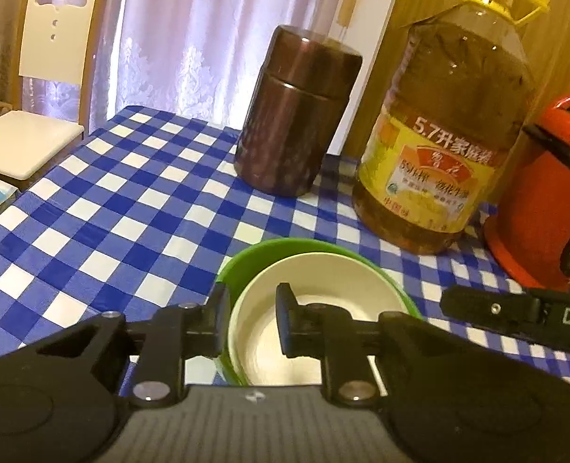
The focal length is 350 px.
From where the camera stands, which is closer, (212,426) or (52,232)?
(212,426)

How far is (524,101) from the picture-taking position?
0.298 metres

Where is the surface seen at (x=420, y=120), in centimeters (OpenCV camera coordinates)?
(14.4, -11.3, 33.5)

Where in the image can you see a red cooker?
(564, 194)

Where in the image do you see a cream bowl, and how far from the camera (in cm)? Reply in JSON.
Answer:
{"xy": [324, 283], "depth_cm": 24.8}

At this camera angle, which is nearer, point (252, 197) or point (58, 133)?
point (252, 197)

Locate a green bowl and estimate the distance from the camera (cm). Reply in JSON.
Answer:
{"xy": [259, 253], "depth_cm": 23.5}

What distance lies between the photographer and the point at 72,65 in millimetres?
944

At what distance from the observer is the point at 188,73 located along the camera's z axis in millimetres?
1252

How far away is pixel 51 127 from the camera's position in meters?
0.984

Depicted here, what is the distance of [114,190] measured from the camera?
0.344m

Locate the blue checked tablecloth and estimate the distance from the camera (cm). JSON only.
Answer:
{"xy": [113, 217], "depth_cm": 31.4}

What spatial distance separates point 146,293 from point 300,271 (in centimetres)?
12.7

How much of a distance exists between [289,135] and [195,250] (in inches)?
6.83

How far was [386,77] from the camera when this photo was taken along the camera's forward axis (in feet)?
1.505

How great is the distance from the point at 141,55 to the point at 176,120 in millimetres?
980

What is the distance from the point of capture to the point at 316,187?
483 mm

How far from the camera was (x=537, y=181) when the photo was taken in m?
0.388

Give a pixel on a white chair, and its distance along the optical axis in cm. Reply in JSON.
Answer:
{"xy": [50, 52], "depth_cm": 91.7}

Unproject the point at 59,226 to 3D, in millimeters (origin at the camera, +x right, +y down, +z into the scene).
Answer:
(-209, -1, 279)

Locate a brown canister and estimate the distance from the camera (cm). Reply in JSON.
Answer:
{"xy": [296, 114], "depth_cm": 38.0}

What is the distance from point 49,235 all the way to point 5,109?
1.690 metres
